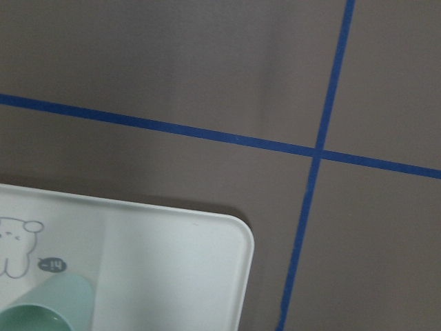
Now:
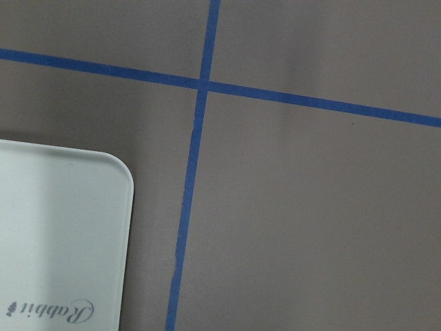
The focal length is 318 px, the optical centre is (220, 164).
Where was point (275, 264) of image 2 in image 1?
[368, 314]
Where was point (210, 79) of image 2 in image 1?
[324, 148]
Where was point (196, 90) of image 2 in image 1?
[310, 158]
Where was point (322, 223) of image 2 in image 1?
[411, 278]
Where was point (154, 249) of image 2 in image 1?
[264, 302]
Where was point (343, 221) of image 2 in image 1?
[429, 275]
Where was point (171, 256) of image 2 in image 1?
[278, 308]
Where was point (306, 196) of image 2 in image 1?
[400, 254]
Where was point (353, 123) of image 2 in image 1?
out of view
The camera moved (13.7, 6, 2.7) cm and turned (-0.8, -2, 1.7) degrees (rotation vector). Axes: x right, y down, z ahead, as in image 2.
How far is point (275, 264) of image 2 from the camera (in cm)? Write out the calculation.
Match in image 1: (368, 314)
Lens distortion: small
Without the rotation = (368, 314) rotated by (0.8, 2, -1.7) degrees = (385, 306)
Parallax in x = 385 - 275 = 110 px
Pixels from centre = 385 - 220 = 165 px
Depth = (focal length × move right - pixels from centre × move ahead) / parallax = (318 × 13.7 - 165 × 2.7) / 110 = (4356.6 - 445.5) / 110 = 3911.1 / 110 = 35.6 cm
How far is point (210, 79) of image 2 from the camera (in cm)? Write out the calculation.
Match in image 1: (324, 148)
Lens distortion: small
Without the rotation = (324, 148) rotated by (0.8, 2, -1.7) degrees = (336, 140)
Parallax in x = 336 - 210 = 126 px
Pixels from centre = 336 - 220 = 116 px
Depth = (focal length × move right - pixels from centre × move ahead) / parallax = (318 × 13.7 - 116 × 2.7) / 126 = (4356.6 - 313.2) / 126 = 4043.4 / 126 = 32.1 cm
